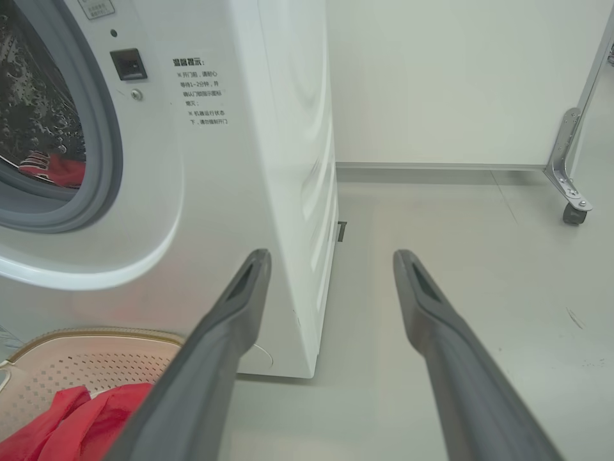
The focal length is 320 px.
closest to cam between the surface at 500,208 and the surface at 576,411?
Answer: surface at 576,411
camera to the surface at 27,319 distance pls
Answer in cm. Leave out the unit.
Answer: 47.4
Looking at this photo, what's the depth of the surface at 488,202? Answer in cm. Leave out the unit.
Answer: 86.1
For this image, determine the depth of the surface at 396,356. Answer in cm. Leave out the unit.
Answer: 51.5
